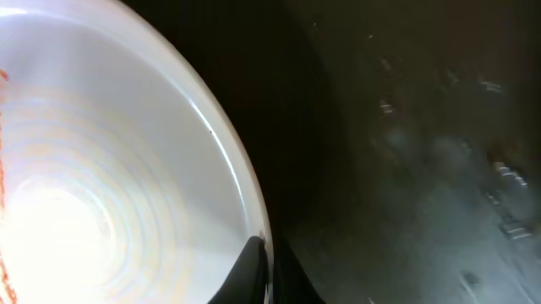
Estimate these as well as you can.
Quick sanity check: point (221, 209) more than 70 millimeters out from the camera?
yep
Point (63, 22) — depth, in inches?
3.6 inches
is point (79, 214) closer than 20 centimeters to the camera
yep
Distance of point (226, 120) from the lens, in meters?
0.091 meters
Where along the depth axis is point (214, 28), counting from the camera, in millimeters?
87 millimeters
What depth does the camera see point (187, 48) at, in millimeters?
91 millimeters
